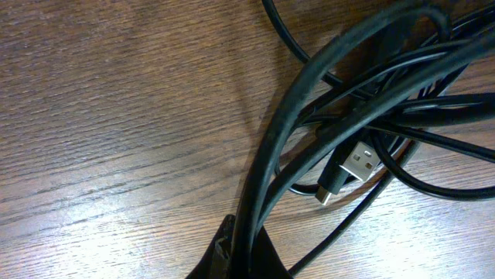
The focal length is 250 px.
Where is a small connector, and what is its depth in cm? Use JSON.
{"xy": [361, 162], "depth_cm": 11.1}
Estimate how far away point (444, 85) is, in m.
0.103
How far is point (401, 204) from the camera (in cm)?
13.9
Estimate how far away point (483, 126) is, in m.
0.124
